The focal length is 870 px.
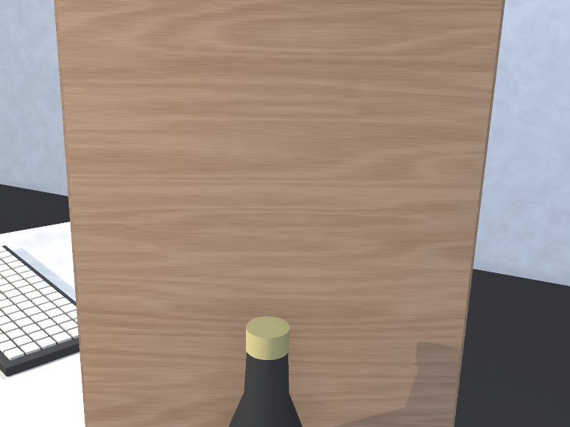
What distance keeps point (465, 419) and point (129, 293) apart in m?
1.733

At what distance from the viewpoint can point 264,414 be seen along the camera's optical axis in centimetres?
60.0

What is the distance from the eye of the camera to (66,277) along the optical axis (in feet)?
3.817

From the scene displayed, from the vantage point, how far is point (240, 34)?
562 millimetres

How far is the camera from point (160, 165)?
0.595m

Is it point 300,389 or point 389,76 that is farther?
point 300,389

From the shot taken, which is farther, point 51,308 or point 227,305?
point 51,308

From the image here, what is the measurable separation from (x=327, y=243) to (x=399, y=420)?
6.38 inches

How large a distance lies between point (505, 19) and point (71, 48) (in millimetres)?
2334

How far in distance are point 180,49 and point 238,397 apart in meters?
0.270

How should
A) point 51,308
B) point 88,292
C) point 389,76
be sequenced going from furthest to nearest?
point 51,308 → point 88,292 → point 389,76

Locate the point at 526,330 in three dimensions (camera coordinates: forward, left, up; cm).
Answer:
(262.7, -72.8, -35.5)

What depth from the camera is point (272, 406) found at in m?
0.600

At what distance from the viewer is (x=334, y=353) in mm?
653

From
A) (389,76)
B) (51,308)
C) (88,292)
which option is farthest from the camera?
(51,308)

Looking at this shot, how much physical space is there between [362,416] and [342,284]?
11.6cm

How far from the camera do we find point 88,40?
56.2 centimetres

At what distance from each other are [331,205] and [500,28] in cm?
16.2

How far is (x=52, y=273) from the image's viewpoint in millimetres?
1175

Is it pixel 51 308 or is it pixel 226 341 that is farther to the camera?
pixel 51 308

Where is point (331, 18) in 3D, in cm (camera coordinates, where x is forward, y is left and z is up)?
(55.9, -3.0, 12.5)

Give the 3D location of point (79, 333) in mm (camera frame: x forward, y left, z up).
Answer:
(648, 153, -89)

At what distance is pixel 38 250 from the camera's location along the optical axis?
124.0 centimetres
